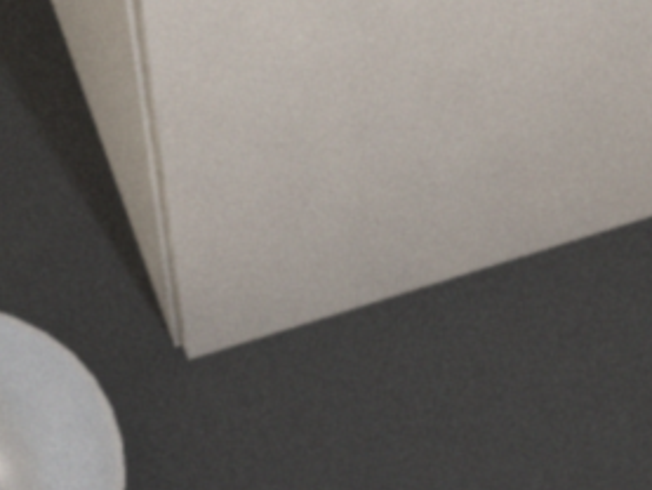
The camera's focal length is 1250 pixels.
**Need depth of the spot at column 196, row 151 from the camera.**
approx. 18.8 inches

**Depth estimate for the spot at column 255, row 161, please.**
approx. 19.4 inches

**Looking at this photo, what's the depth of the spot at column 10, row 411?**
approx. 21.3 inches

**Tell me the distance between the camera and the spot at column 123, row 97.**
approx. 20.1 inches

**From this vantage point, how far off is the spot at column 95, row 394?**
approx. 19.9 inches

